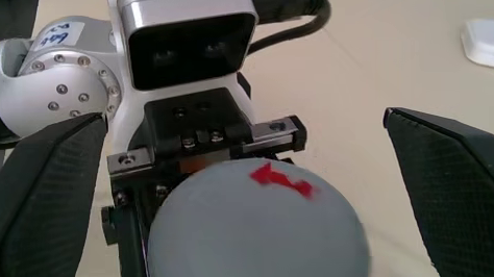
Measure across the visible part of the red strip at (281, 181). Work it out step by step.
Real size ≈ 1.3 cm
Opposite edges: (257, 169), (311, 197)
Size in pixels = √((311 - 257)² + (197 - 169)²) = 61 px
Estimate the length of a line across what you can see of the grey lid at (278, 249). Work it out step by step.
Real size ≈ 4.5 cm
Opposite edges: (149, 249), (368, 249)
Size in pixels = 368 - 149 = 219 px
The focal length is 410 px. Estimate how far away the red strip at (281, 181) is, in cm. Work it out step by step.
Depth = focal length · real size / size in pixels = 410 · 1.3 / 61 = 8.7 cm
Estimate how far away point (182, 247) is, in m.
0.080
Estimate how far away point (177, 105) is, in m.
0.160
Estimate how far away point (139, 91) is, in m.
0.161
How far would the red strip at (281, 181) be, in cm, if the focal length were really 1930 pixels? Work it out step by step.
Depth = focal length · real size / size in pixels = 1930 · 1.3 / 61 = 41.1 cm
